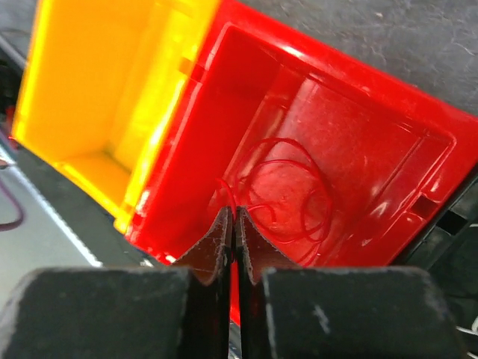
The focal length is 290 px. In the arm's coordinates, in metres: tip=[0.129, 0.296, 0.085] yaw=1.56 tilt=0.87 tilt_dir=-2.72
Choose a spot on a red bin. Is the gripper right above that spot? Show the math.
Red bin: pixel (418, 127)
Where the gripper would land: (276, 195)
Error right in the image ≈ 0.080 m
Error up in the image ≈ 0.042 m
Image right, in the arm's axes = (cos(yaw), sin(yaw)) = (cos(1.56), sin(1.56)) = (0.011, 1.000)
Image up, in the arm's axes = (-sin(yaw), cos(yaw)) = (-1.000, 0.011)
Move = error right * image right + error up * image up = 0.080 * (0.011, 1.000) + 0.042 * (-1.000, 0.011) = (-0.041, 0.080) m
Goal = tip + move = (0.129, 0.296) + (-0.041, 0.080) = (0.088, 0.376) m
Distance to move = sqrt((-0.041)^2 + 0.080^2) = 0.090 m
Lined up (within 0.02 m)? 0.090 >= 0.02, so no
